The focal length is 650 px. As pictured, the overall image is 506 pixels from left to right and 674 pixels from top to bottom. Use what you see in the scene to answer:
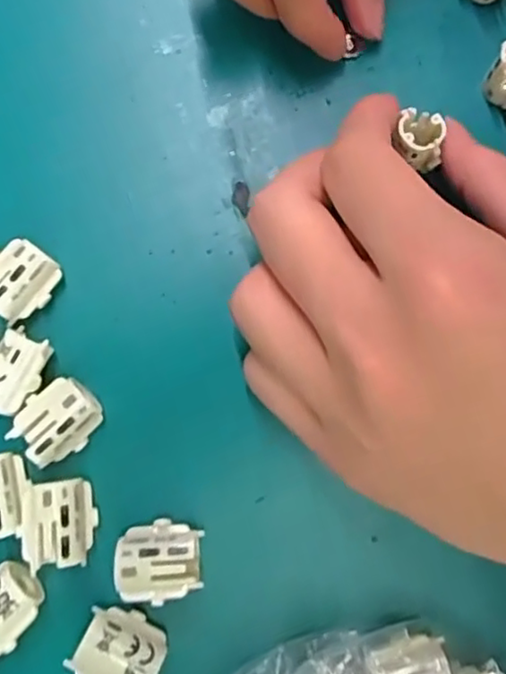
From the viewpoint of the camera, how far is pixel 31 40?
21.5 cm

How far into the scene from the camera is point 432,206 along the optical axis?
0.492ft

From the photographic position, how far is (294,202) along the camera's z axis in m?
0.171

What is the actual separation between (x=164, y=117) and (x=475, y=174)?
103 mm

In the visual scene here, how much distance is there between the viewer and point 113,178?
21.0cm

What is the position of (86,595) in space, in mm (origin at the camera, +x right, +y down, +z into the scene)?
(-45, 67, 195)

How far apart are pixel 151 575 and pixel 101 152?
0.420 feet

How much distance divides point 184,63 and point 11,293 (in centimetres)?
9.5

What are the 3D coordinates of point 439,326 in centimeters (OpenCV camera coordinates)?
(3.9, -0.4, 13.6)

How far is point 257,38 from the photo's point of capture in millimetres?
213

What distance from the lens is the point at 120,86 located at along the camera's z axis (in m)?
0.212

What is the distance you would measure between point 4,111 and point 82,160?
31 mm

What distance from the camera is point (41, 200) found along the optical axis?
8.18 inches

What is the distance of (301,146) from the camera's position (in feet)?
0.683

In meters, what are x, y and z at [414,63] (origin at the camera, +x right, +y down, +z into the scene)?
(0.057, -0.099, 0.214)

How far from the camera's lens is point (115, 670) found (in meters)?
0.183
